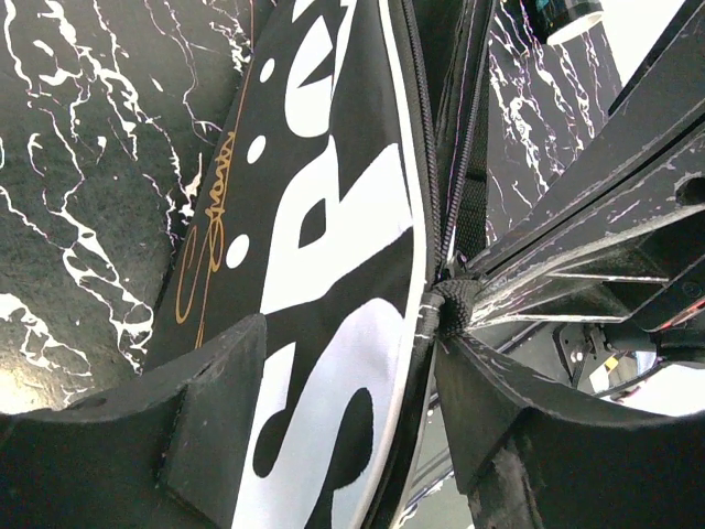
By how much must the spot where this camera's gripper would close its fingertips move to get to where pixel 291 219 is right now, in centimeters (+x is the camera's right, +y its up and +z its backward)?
(-2.6, 4.1, -4.4)

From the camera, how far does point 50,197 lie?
0.896ft

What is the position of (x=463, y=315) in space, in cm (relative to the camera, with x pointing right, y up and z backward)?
(3.1, -1.4, -12.4)

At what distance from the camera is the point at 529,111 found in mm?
521

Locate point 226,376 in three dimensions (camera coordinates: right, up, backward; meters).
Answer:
(-0.029, -0.025, -0.098)

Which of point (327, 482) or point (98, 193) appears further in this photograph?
point (98, 193)

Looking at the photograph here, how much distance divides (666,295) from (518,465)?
122 millimetres

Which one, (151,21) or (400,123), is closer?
(400,123)

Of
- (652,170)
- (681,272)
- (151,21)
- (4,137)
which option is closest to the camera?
(652,170)

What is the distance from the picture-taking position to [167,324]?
27.9 centimetres

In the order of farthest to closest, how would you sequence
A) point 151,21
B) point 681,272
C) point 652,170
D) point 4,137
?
point 151,21, point 4,137, point 681,272, point 652,170

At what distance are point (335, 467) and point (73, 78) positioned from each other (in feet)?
1.01

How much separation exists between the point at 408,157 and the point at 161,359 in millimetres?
215

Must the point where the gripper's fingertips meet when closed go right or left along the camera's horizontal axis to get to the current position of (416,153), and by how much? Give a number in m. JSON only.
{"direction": "right", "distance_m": 0.021}

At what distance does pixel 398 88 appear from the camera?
14.3 cm

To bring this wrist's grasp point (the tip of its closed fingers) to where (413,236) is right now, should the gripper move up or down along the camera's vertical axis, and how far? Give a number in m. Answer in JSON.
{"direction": "up", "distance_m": 0.029}

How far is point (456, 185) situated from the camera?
0.14 m

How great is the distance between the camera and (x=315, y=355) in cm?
15.3

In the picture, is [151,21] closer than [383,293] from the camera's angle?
No

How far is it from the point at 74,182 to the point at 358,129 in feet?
0.72

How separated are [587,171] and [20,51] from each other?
33.9 centimetres

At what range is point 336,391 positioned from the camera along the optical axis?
139 mm

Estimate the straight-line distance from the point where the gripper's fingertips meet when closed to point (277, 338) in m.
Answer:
0.04

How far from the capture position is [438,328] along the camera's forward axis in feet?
0.43

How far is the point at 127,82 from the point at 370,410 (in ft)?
0.98

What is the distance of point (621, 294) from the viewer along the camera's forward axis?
6.47 inches

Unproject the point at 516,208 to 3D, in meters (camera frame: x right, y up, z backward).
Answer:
(0.185, 0.068, -0.490)
